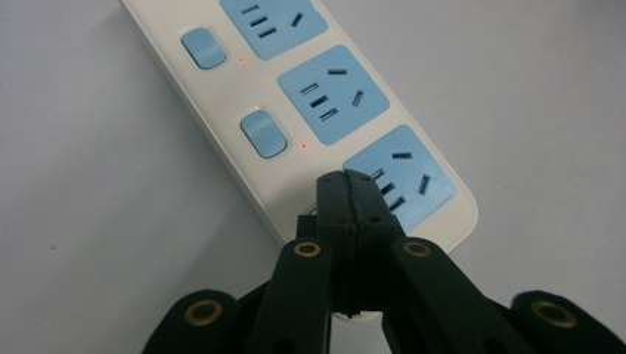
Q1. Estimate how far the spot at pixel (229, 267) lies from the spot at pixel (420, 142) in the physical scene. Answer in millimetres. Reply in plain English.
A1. Straight-line distance, the spot at pixel (420, 142) to the spot at pixel (229, 267): 92 mm.

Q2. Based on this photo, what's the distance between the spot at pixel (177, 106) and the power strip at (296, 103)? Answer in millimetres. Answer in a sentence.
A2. The estimated distance from the power strip at (296, 103) to the spot at pixel (177, 106) is 58 mm.

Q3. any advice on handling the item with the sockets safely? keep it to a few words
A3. keep metal out of the slots

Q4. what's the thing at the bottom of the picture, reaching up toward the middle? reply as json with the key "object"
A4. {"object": "black robot gripper"}

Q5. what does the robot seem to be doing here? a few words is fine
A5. pressing a switch, it seems

